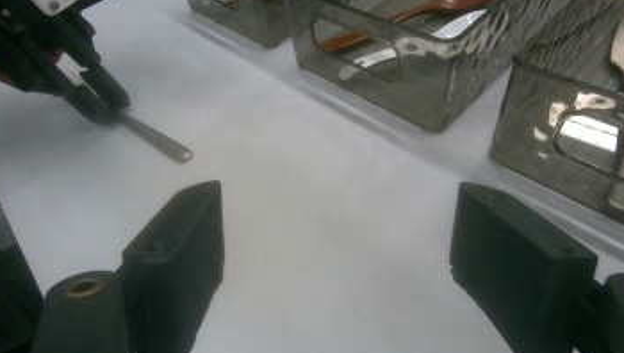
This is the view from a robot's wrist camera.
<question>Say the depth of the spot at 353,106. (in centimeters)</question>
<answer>30.9</answer>
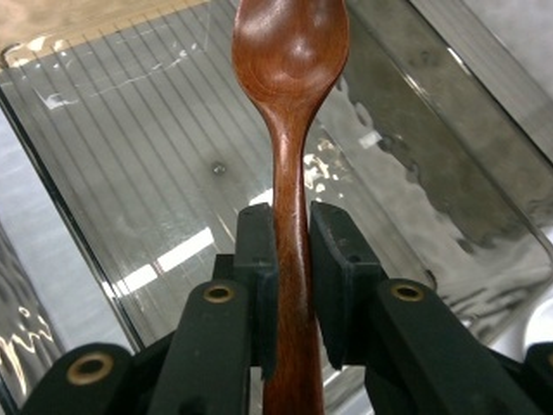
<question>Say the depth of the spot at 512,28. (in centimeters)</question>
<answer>29.5</answer>
